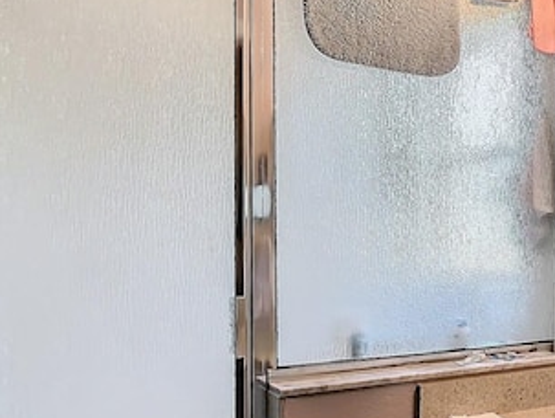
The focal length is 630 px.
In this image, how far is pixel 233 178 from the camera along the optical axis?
144 cm

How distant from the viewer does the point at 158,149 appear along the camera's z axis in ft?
4.57

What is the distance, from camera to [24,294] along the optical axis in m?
1.29

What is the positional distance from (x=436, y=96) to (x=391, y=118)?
0.15 m

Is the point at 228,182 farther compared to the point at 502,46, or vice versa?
the point at 502,46

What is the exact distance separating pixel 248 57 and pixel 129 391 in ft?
2.51

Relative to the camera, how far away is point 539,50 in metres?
1.74

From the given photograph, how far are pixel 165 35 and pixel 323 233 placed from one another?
54 centimetres

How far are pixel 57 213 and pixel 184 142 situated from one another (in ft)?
0.95

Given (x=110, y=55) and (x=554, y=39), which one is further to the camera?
(x=554, y=39)

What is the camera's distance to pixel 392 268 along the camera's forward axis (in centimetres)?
153

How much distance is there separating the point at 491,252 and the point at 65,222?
105 cm

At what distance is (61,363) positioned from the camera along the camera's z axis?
131cm

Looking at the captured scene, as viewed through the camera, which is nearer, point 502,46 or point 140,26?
point 140,26

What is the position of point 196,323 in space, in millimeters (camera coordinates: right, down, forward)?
(-170, 252, 1395)

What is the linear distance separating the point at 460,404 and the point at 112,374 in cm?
80

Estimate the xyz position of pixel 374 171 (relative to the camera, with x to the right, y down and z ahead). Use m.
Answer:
(0.24, -0.09, 1.54)

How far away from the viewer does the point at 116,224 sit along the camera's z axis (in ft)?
4.45

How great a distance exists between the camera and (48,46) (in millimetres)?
1337

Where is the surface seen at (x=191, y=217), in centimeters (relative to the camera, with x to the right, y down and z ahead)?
(-18, 2, 140)

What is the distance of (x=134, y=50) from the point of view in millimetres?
1391
